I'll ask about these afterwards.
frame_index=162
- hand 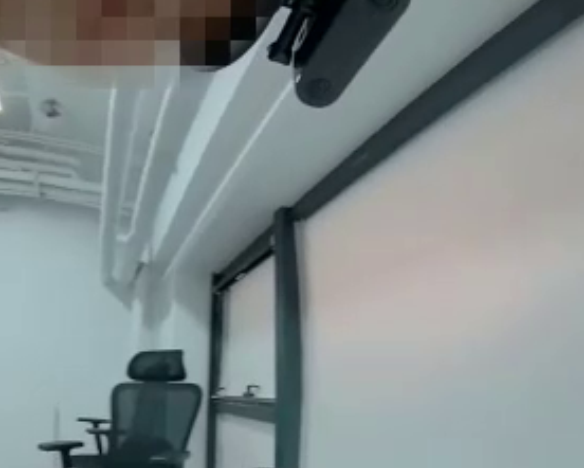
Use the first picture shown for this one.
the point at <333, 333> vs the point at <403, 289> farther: The point at <333, 333>
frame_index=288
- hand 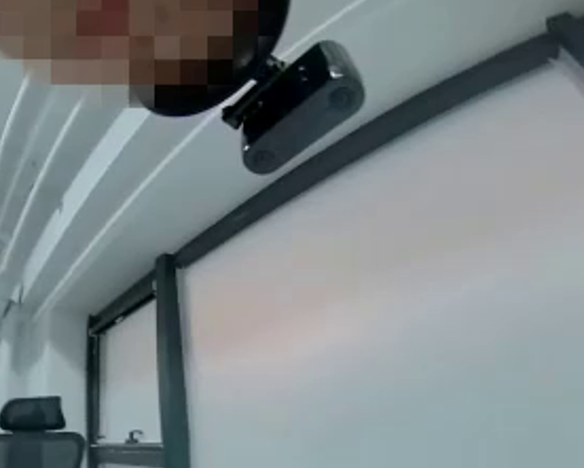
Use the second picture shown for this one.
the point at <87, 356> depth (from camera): 5.4 feet
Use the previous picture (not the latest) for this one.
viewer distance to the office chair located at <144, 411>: 4.2 feet
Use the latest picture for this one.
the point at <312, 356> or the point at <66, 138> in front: The point at <312, 356>
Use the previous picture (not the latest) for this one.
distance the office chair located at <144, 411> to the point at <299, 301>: 3.1 feet
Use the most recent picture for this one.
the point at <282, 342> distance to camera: 3.2 feet
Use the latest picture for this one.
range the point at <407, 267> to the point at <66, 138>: 4.0 feet
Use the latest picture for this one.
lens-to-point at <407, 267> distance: 2.8 feet
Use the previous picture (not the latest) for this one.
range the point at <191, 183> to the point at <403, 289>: 3.9 feet
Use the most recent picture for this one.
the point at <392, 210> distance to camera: 3.1 feet
